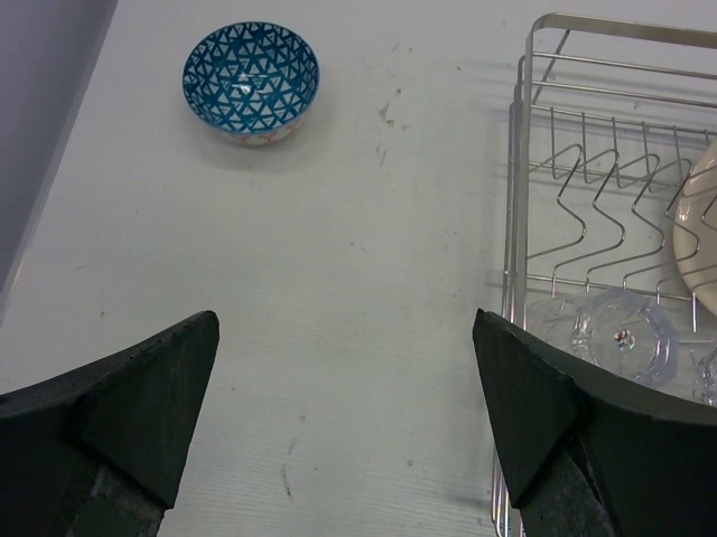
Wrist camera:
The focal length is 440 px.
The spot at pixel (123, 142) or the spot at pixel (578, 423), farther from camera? the spot at pixel (123, 142)
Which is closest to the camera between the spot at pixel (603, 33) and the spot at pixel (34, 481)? the spot at pixel (34, 481)
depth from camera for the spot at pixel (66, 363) about 35.8 cm
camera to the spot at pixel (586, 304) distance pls about 27.2 cm
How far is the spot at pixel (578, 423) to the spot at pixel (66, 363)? about 40.1 cm
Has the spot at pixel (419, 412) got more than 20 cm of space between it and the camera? yes
